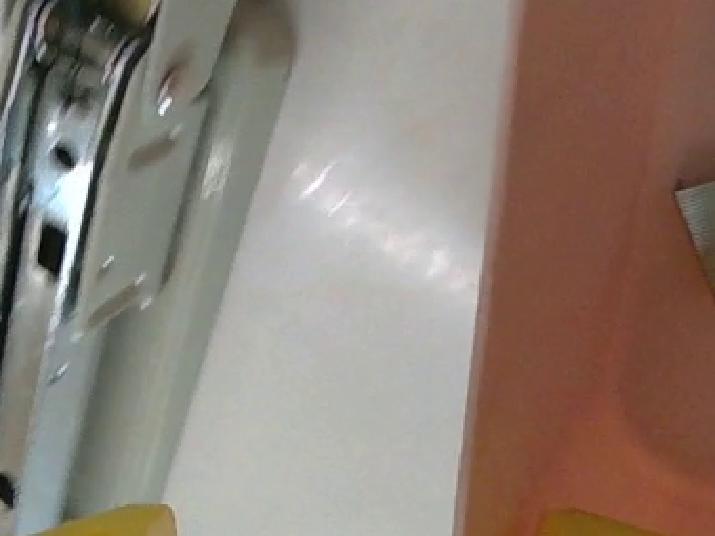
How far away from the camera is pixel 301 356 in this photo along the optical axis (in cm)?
13.9

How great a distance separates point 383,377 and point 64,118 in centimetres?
6.3

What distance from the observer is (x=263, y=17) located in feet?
0.368

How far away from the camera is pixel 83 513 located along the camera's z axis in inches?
6.53

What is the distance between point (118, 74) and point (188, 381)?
7.0 centimetres

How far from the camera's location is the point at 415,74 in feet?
0.361

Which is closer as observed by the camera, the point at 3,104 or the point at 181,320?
the point at 3,104

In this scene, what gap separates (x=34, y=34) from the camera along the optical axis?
10.0 cm

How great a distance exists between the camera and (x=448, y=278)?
0.121 metres

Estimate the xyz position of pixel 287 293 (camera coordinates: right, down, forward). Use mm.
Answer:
(-12, 4, 135)

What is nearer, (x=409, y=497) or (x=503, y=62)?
(x=503, y=62)

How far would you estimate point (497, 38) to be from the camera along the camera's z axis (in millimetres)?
103

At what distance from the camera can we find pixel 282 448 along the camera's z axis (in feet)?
0.494

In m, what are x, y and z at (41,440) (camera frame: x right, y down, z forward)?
(-0.052, 0.028, 0.134)

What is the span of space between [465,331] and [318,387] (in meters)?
0.031

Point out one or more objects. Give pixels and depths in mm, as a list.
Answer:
- opened black-and-silver stapler (129, 146): 102 mm

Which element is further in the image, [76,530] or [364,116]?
[364,116]

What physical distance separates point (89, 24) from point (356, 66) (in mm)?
36
